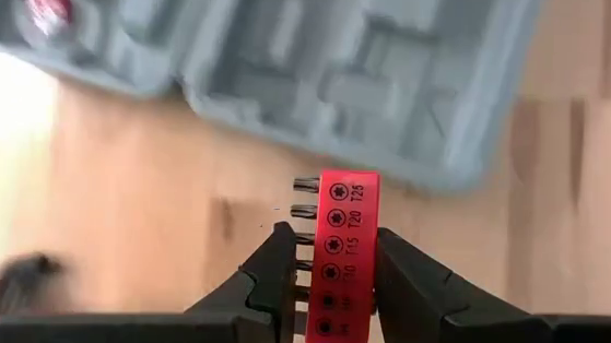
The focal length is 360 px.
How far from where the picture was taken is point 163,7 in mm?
185

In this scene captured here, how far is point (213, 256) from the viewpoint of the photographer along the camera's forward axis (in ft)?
0.551

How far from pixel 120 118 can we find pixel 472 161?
0.170 m

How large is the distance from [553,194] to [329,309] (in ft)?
0.390

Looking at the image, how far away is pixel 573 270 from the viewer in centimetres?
14.6

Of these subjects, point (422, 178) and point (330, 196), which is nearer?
point (330, 196)

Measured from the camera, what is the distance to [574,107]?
15.4 cm

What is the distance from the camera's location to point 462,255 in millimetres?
153

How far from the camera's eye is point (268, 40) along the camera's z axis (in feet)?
0.550

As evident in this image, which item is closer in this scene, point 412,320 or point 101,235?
point 412,320

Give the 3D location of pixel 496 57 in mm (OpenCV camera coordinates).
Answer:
(82, -49, 154)

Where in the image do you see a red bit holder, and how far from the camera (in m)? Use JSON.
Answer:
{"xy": [341, 256], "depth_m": 0.094}

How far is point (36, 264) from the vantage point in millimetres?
179

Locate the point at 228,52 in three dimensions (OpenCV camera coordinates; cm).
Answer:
(-3.7, -5.7, 17.0)

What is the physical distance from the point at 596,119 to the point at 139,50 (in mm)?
218

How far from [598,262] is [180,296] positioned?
0.184 m

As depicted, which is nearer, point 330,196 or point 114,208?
point 330,196

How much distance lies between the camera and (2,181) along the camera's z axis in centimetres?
19.0
